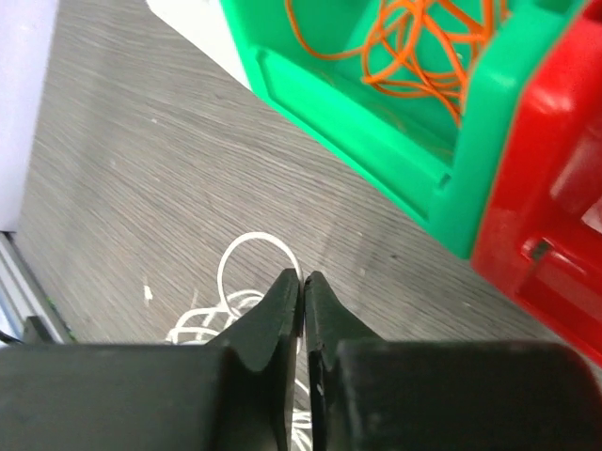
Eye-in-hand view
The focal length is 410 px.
Depth of pixel <255, 99> from the viewer, in inches?
Answer: The picture puts pixel <255, 99> at a depth of 9.1 inches.
What's the distance from my viewpoint to pixel <456, 237>, in inches?
Answer: From the viewpoint of this photo, pixel <456, 237> is 4.5 inches away.
Please report the distance between the lens and pixel <594, 290>. In inches, please.
Answer: The depth of pixel <594, 290> is 3.4 inches.
What's the depth of pixel <213, 302> in this frame, in inches?
Answer: The distance from the camera to pixel <213, 302> comes out to 9.7 inches.
